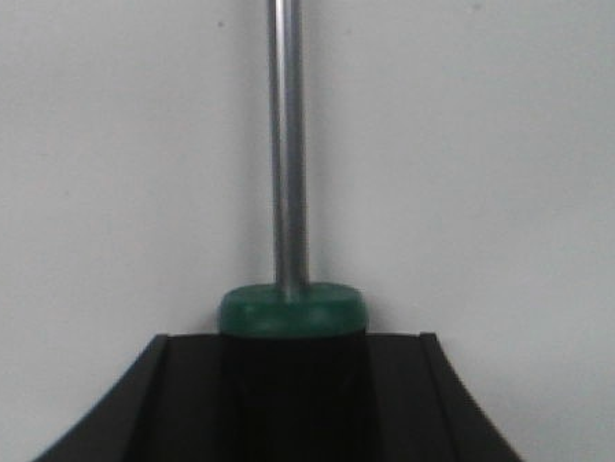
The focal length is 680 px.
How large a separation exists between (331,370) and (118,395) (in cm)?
3.3

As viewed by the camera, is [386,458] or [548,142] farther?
[548,142]

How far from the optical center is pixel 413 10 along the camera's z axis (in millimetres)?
128

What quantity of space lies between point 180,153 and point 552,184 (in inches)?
2.83

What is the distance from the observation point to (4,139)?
0.409 feet

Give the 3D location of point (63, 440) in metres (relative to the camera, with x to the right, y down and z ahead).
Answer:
(-0.028, 0.024, 0.080)

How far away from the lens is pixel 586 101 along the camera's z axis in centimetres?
13.1

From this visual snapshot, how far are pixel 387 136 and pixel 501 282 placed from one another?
0.036m

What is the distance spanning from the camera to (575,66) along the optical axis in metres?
0.130

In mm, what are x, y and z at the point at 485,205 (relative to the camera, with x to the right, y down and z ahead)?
(35, -5, 132)

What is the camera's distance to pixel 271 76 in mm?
115

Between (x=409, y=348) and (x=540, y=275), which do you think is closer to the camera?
(x=409, y=348)

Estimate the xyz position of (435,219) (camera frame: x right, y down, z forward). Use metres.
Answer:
(0.025, -0.002, 0.132)

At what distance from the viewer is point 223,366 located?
0.103 meters

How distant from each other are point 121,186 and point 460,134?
0.065 metres

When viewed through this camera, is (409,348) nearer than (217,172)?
Yes

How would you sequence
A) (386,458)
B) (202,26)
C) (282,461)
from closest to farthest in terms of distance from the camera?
1. (386,458)
2. (282,461)
3. (202,26)

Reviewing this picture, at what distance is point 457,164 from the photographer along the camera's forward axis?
0.431 ft

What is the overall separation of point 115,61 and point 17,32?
0.060 feet

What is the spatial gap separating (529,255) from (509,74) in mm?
35

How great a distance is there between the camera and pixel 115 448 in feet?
0.249

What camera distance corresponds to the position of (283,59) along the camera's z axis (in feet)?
0.371

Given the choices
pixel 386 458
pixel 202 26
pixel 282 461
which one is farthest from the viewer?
pixel 202 26
